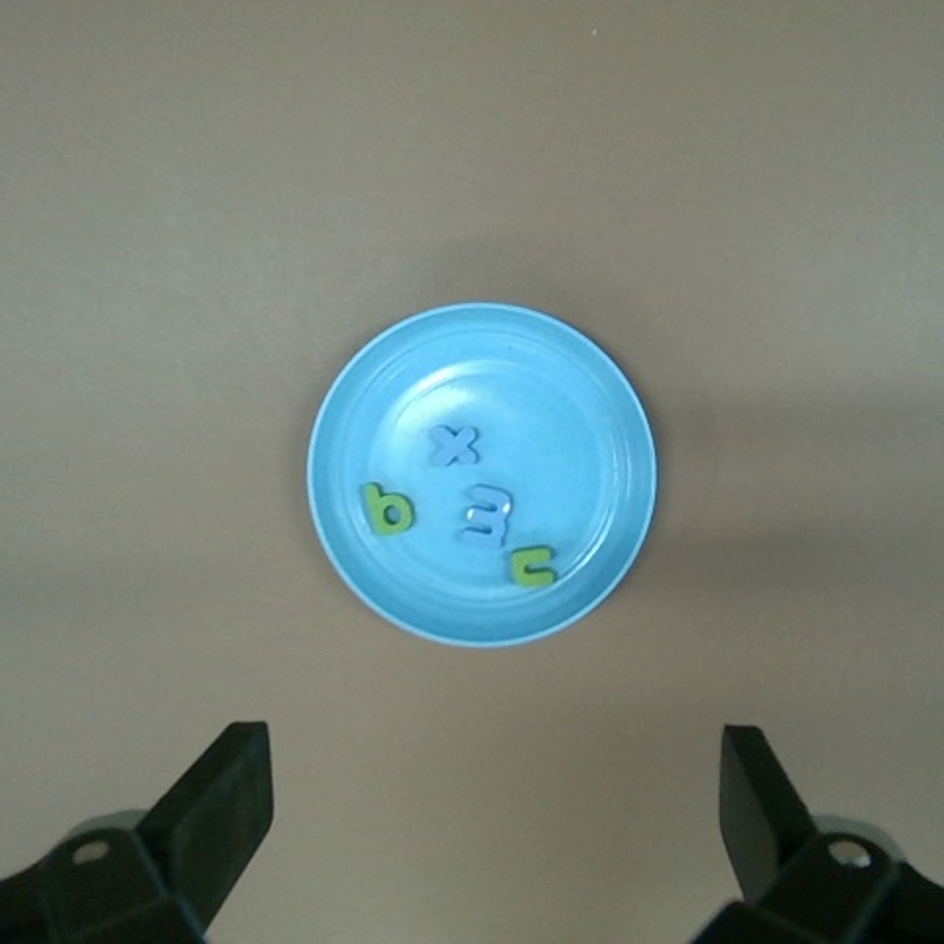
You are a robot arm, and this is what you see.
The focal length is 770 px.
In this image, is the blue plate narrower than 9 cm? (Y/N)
N.
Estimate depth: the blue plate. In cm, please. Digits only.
46.0
